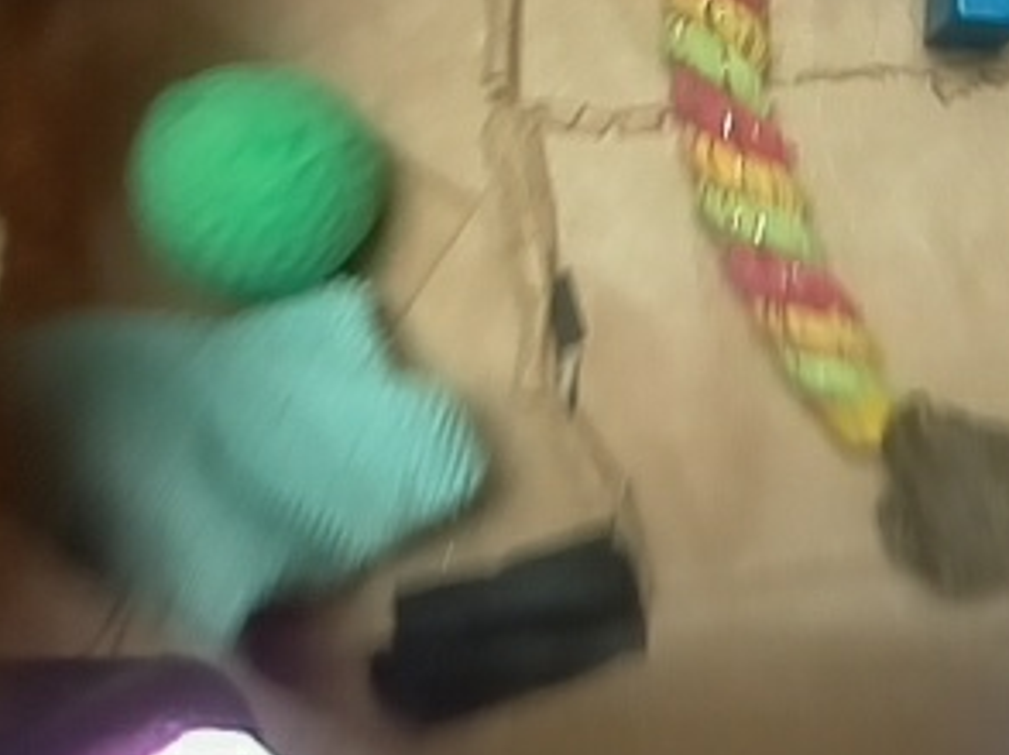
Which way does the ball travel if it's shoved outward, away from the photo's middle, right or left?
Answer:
left
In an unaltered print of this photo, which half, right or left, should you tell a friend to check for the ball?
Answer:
left
